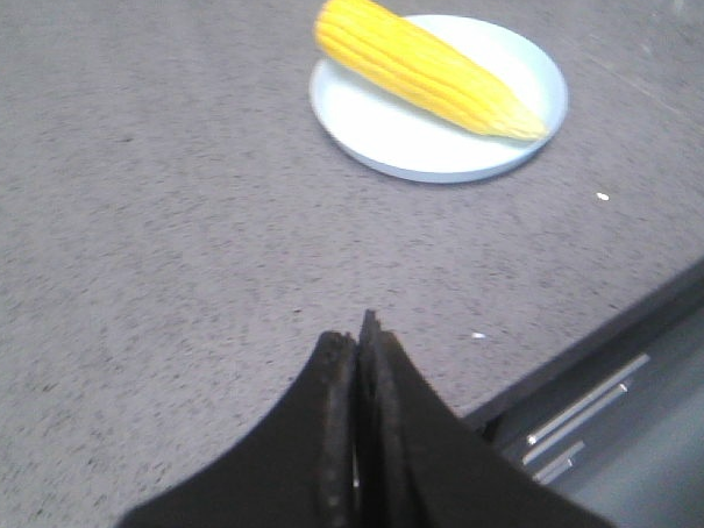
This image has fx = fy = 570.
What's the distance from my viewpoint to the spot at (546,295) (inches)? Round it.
13 in
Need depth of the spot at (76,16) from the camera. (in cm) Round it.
53 cm
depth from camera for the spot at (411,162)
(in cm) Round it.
39 cm
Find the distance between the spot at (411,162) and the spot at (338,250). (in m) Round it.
0.09 m
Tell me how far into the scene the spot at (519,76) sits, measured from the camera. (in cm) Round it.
44 cm
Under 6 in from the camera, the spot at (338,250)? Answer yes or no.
No
